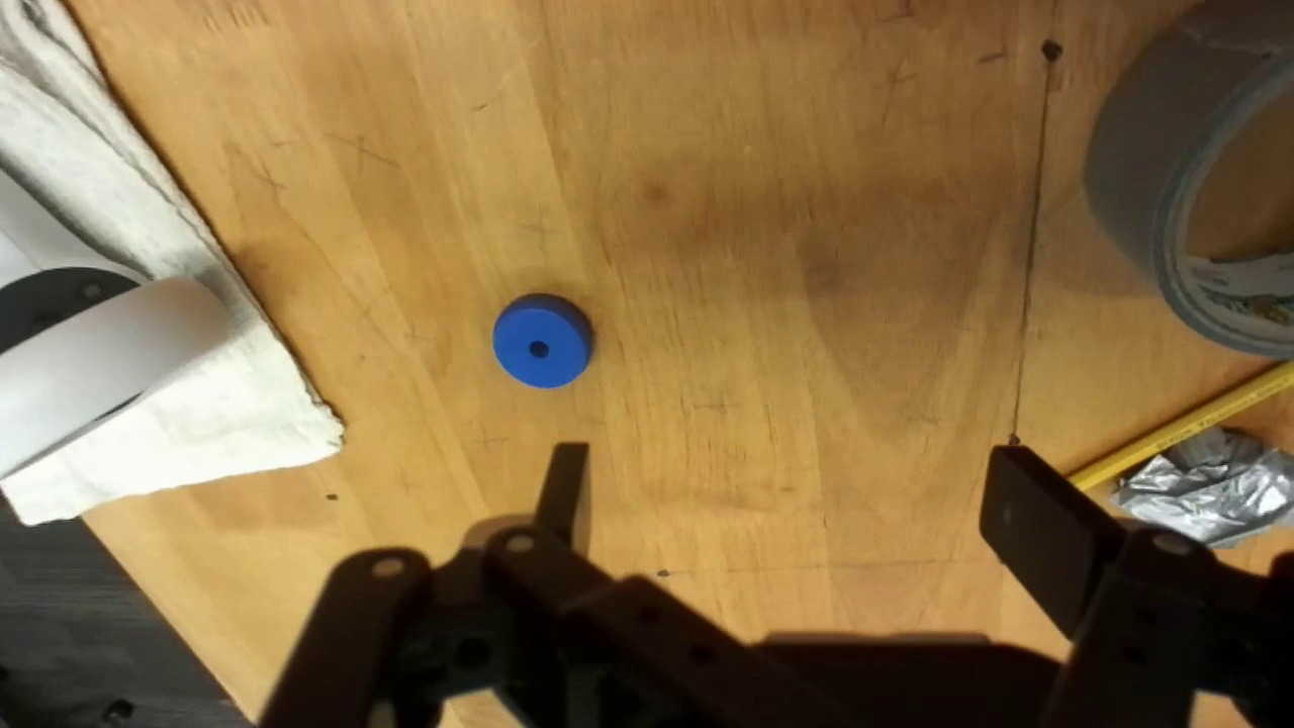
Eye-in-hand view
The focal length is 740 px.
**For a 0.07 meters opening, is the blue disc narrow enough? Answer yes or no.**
yes

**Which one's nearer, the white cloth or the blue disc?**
blue disc

